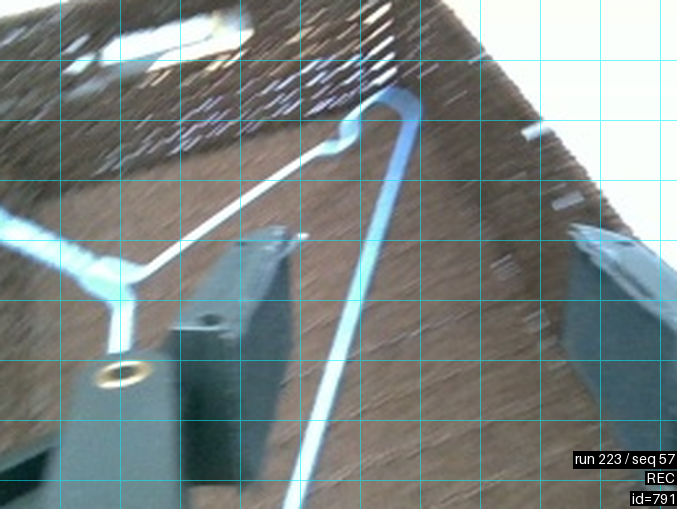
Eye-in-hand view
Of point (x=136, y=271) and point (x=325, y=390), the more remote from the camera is point (x=136, y=271).
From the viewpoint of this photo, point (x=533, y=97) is 23.2cm away.
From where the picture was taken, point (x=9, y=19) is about 29.5cm away.
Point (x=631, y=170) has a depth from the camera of 32.7cm.
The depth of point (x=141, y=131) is 36.0cm.
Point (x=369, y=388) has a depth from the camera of 27.2cm.
